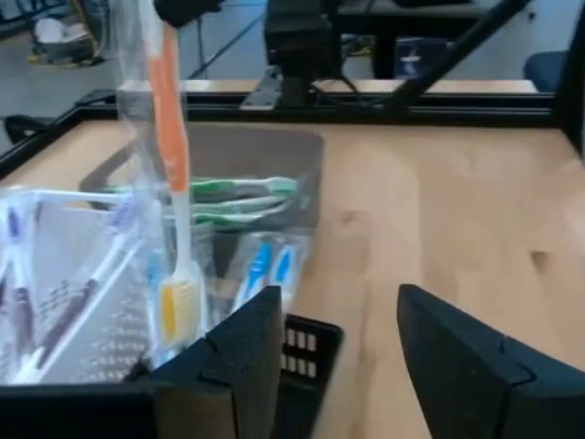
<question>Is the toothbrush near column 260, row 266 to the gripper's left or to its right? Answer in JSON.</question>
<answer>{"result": "left"}</answer>
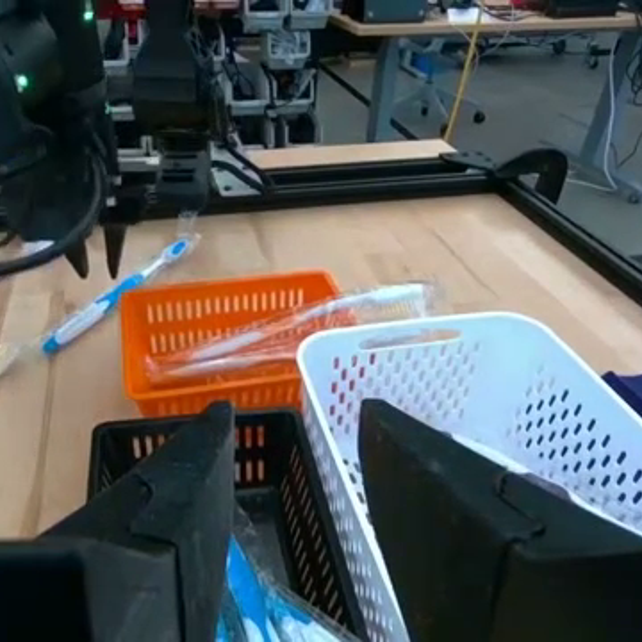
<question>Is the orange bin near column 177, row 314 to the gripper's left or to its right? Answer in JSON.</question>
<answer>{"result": "left"}</answer>
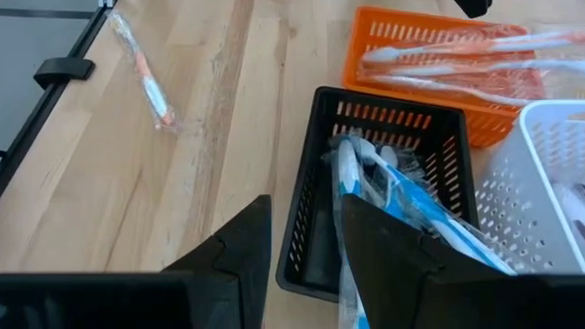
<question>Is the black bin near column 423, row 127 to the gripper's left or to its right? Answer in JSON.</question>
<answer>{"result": "right"}</answer>
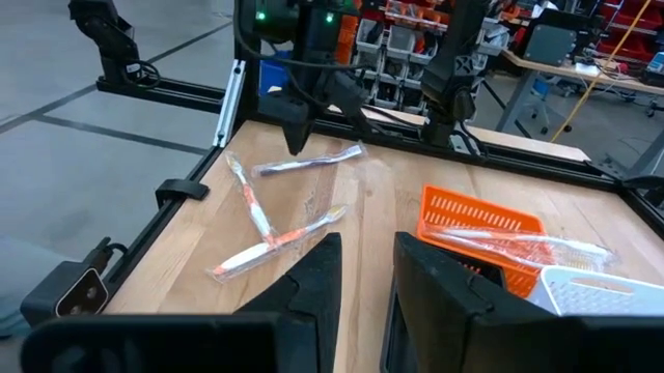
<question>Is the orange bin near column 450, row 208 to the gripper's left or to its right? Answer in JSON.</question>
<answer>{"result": "right"}</answer>
